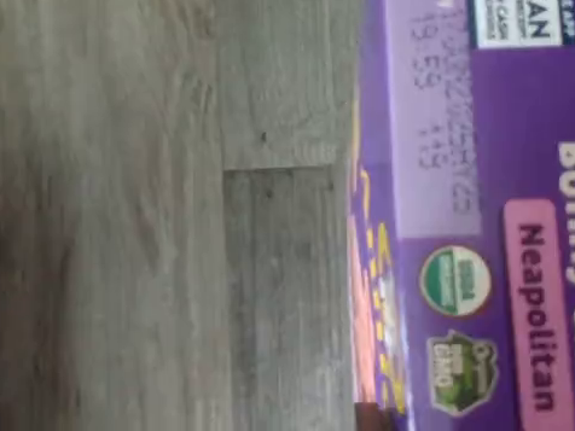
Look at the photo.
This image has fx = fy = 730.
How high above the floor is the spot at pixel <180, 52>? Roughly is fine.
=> Around 0 centimetres.
